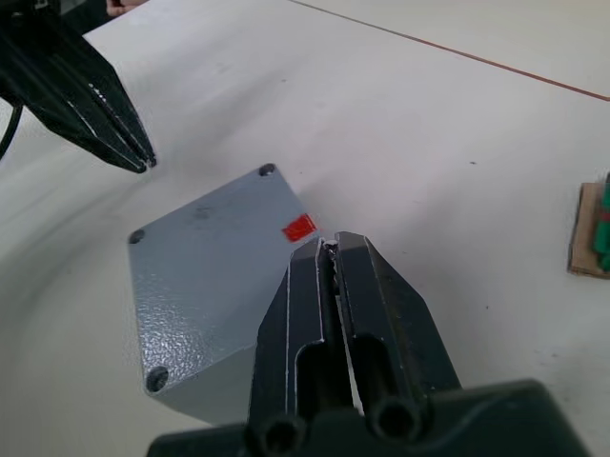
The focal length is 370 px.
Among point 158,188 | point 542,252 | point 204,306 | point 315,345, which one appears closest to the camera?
point 315,345

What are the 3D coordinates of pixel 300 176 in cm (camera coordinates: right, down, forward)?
(-0.3, -2.8, 21.8)

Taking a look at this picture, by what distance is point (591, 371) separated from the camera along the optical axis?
0.129 meters

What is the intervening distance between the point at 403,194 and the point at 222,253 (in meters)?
0.108

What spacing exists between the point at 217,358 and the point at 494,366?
100mm

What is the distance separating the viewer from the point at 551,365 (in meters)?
0.132

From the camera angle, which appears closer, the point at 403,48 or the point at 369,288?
the point at 369,288

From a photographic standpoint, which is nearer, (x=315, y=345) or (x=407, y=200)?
(x=315, y=345)

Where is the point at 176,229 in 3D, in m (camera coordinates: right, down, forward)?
(-0.046, 0.002, 0.134)

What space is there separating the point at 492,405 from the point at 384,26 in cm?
34.7

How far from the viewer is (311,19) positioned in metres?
0.369

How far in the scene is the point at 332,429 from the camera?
0.056 m

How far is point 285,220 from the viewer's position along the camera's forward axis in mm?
127

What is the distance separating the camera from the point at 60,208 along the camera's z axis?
240mm

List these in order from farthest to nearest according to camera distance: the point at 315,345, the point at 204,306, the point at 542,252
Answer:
the point at 542,252
the point at 204,306
the point at 315,345

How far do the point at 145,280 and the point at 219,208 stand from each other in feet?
0.116

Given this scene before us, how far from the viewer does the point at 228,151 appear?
0.246 m

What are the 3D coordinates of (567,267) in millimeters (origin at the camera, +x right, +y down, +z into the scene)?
(109, 18, 155)

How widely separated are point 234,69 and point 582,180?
0.883 feet

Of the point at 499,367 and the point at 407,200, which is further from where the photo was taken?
the point at 407,200

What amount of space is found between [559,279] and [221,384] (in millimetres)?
138

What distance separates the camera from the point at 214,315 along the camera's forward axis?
10.6cm

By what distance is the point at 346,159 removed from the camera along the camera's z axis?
0.220 m
